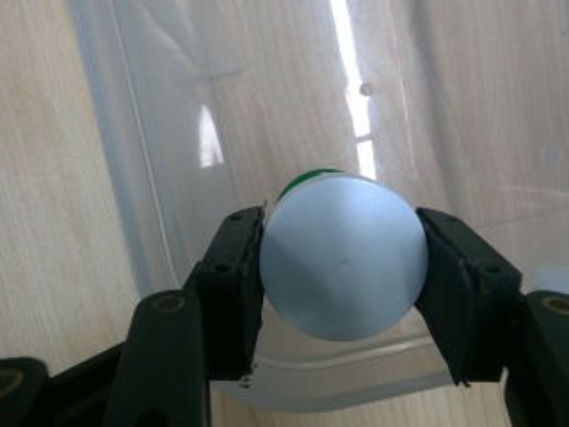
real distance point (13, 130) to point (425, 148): 18.4 cm
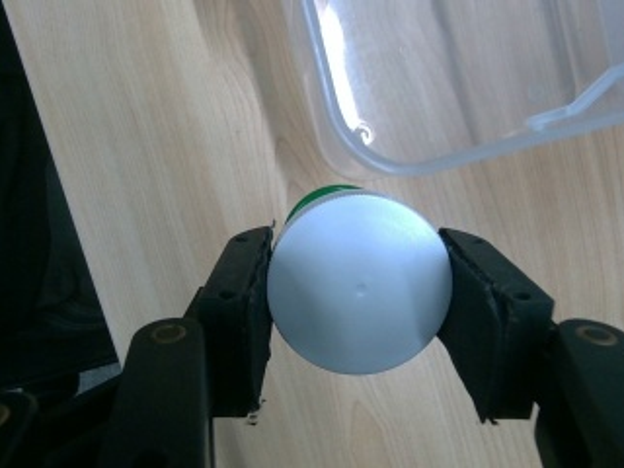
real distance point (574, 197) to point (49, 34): 34.3 cm
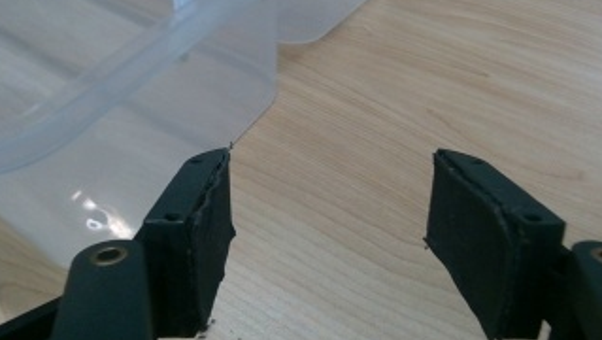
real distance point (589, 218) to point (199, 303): 23.1 cm
